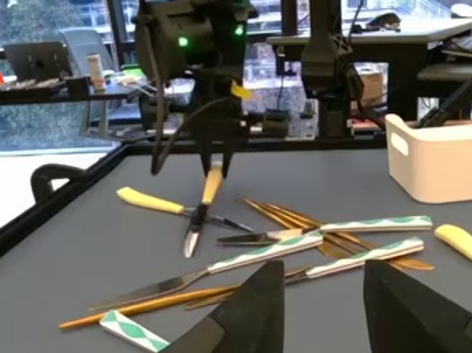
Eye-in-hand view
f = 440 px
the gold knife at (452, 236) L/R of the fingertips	right
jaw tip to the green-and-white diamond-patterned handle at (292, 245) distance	33.4 centimetres
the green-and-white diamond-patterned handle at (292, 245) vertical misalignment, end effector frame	down: 13.8 centimetres
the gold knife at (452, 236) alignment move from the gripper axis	right: 15.5 centimetres / down: 12.5 centimetres
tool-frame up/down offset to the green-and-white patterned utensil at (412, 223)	down: 12.8 centimetres
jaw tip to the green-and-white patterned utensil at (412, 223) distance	38.0 centimetres
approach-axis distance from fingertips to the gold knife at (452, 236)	29.8 centimetres
